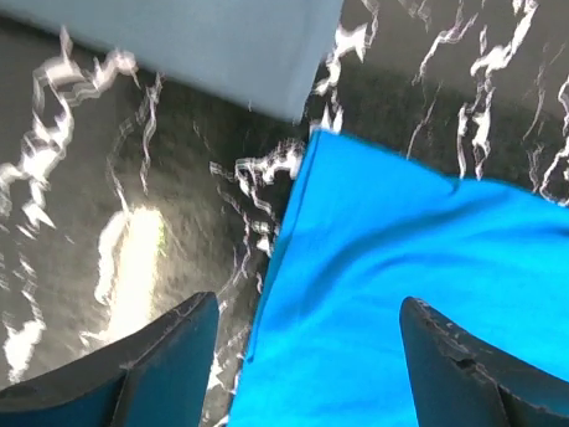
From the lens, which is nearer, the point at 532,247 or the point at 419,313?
the point at 419,313

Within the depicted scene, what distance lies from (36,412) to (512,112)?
28.1 centimetres

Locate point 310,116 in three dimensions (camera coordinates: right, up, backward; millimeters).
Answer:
(14, 52, -261)

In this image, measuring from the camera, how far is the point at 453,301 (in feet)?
0.900

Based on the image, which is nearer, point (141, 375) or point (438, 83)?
point (141, 375)

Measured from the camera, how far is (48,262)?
0.255 meters

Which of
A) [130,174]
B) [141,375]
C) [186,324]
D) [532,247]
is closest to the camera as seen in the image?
[141,375]

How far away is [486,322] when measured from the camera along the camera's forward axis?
27.8 centimetres

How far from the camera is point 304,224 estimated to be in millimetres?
262

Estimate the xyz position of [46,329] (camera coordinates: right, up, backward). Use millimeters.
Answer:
(-126, -61, -258)

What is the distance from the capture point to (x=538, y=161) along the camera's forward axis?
277 mm

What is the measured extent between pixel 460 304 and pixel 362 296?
60 mm

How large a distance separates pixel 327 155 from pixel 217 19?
8.8 cm

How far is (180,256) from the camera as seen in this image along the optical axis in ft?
0.857

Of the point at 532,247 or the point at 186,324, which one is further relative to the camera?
the point at 532,247

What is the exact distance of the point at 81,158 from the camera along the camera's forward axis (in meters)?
0.252

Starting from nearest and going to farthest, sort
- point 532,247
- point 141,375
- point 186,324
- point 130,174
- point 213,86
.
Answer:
point 141,375 → point 186,324 → point 213,86 → point 130,174 → point 532,247

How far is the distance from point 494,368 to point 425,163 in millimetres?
197

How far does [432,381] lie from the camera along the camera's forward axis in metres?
0.108

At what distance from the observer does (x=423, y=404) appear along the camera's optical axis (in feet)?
0.380

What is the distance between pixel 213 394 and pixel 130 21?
19.3 cm

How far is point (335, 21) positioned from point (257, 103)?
0.168 feet

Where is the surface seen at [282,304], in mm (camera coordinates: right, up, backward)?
(-1, -50, -264)
